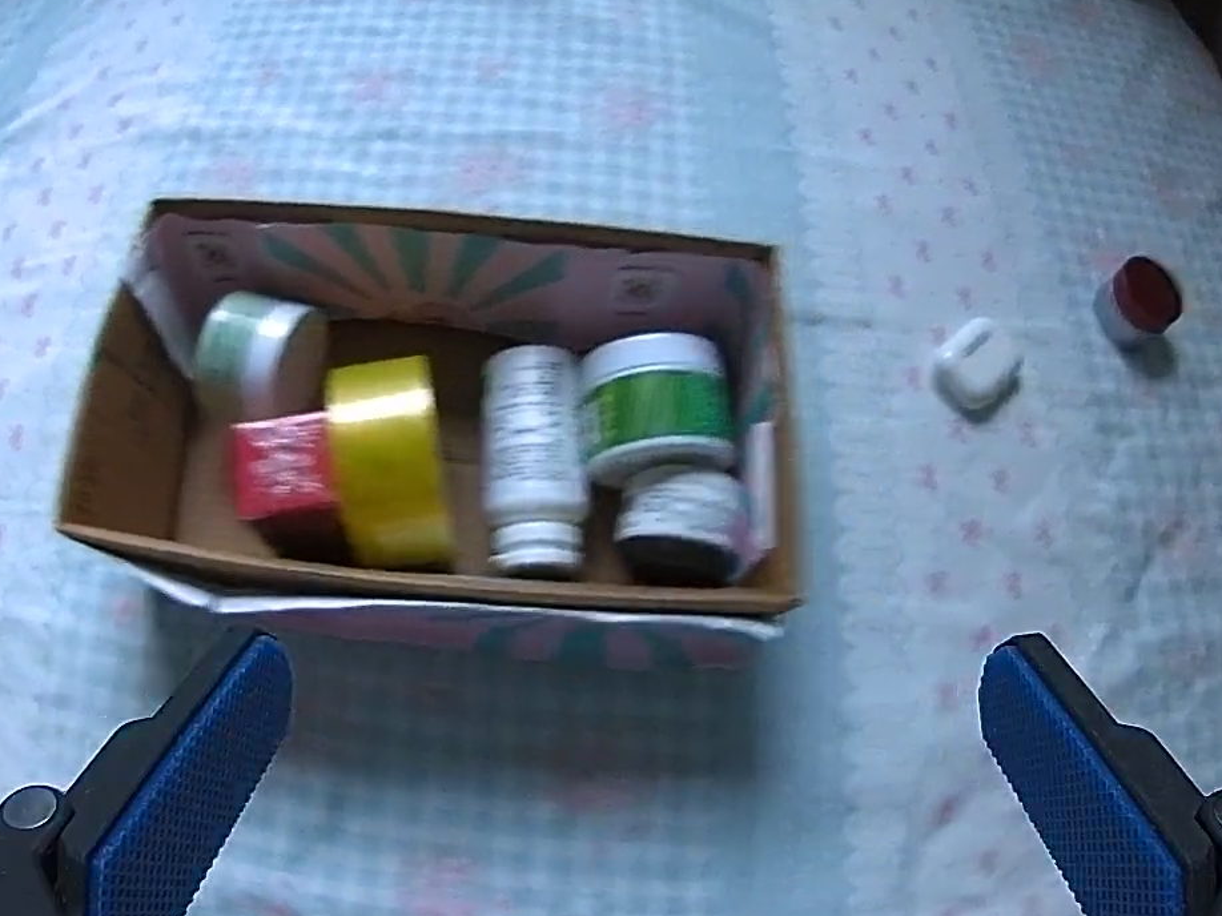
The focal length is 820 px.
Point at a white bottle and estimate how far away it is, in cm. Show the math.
Pixel: (530, 456)
Edges: (482, 461), (583, 461)
Size in pixels = 583 - 482 = 101 px
True size ≈ 4.7 cm
Depth = focal length * true size / size in pixels = 820 * 4.7 / 101 = 38.2 cm
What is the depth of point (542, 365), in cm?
39.2
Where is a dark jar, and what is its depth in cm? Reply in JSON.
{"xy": [680, 522], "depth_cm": 36.0}
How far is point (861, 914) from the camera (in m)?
0.329
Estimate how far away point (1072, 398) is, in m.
0.463
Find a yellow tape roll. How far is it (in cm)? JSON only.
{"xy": [388, 456], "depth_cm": 32.0}
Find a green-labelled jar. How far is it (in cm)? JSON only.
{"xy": [656, 402], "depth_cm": 36.7}
